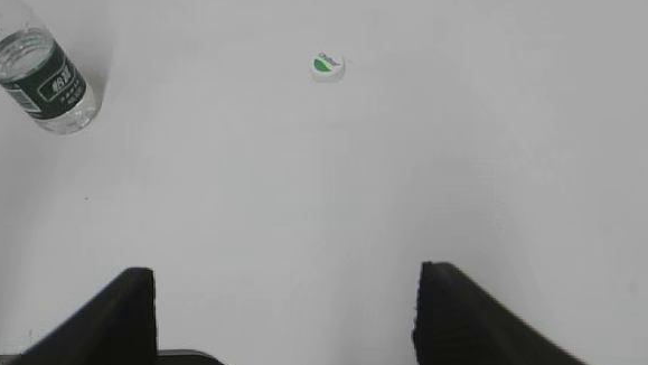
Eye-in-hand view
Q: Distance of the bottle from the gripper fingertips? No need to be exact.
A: 395 mm
